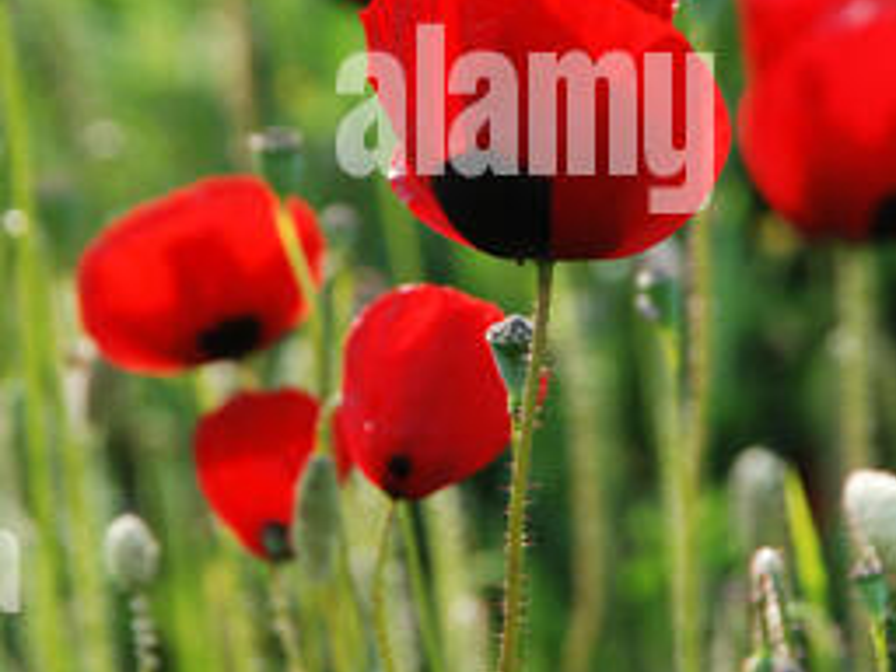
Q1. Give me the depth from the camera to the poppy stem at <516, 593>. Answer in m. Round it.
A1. 0.55

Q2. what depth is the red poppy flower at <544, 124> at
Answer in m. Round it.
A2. 0.55

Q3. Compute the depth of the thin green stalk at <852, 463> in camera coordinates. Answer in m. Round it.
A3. 0.75

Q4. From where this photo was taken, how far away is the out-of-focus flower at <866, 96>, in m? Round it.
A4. 0.71

